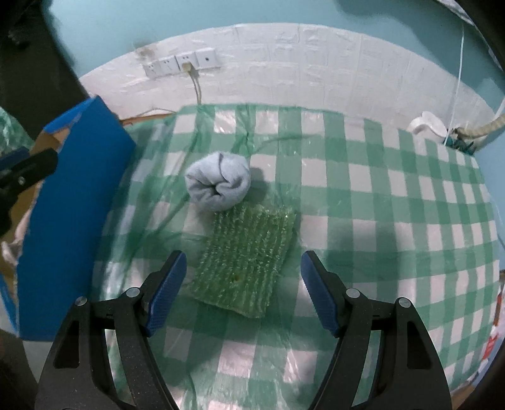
The true width of the sparkly green scrubbing cloth is 0.073 m.
